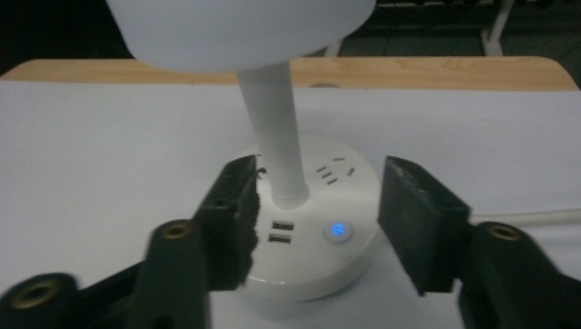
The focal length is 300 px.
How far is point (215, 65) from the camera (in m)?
0.084
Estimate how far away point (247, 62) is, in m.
0.083
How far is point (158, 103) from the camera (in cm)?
34.1
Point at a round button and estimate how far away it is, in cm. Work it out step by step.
Position in the image: (337, 229)
Endpoints: (325, 231), (351, 231)
Size in the image = 351 - 325 = 26 px
True size ≈ 1.5 cm
Depth = focal length · true size / size in the image = 300 · 1.5 / 26 = 17.3 cm
